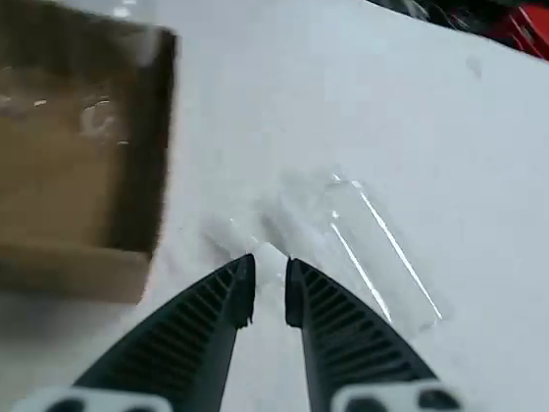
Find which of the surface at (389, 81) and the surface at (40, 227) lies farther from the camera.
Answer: the surface at (389, 81)
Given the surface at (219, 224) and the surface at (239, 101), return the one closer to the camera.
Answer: the surface at (219, 224)
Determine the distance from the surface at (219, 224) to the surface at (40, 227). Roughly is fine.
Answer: 4 in
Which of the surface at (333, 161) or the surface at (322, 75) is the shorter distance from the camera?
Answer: the surface at (333, 161)
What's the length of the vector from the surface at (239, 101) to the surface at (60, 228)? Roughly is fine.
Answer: 6 in
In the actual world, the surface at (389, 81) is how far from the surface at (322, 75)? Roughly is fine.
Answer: 3 in
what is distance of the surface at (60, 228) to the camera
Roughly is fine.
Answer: 10 in
